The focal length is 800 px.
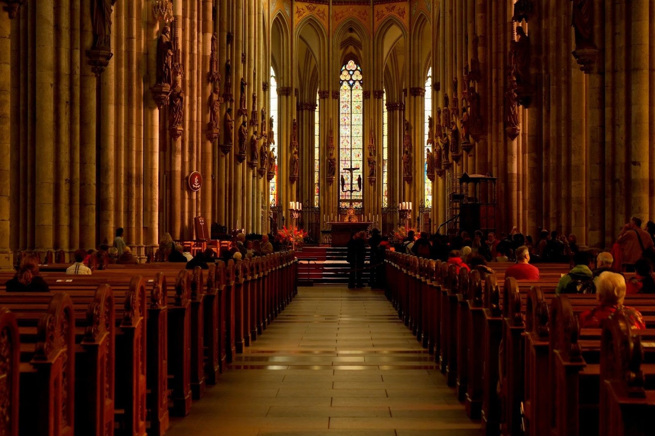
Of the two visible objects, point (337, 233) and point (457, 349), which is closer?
point (457, 349)

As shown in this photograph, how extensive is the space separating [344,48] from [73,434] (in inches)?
1813

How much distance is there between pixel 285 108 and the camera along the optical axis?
4612cm

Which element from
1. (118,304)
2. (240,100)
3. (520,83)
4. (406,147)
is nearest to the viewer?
(118,304)

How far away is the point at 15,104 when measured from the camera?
14.8 meters

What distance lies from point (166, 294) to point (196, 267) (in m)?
1.59

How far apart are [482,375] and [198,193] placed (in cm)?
1913

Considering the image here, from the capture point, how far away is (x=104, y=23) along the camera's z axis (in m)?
15.0

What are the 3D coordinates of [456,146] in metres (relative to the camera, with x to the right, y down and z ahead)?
(4.93, -2.72, 30.41)

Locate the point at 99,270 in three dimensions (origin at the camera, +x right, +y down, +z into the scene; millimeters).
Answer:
(-3270, 754, 11422)

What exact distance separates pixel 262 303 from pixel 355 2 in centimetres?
3636

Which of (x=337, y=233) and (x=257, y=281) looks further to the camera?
(x=337, y=233)

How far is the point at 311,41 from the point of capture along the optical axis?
48000 mm

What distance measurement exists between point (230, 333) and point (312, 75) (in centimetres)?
4093

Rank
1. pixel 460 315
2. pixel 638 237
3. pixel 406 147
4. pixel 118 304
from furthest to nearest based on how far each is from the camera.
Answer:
1. pixel 406 147
2. pixel 638 237
3. pixel 460 315
4. pixel 118 304

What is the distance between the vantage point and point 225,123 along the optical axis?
28.4 metres

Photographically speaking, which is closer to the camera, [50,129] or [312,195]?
[50,129]

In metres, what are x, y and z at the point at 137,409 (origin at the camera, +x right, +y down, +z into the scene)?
(-1.32, 1.34, 5.56)

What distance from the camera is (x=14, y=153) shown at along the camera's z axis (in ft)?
48.4

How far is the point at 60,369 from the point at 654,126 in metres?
12.0

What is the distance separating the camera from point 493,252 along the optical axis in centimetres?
1720

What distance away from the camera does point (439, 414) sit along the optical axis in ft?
22.8

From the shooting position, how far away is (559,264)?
13312 mm
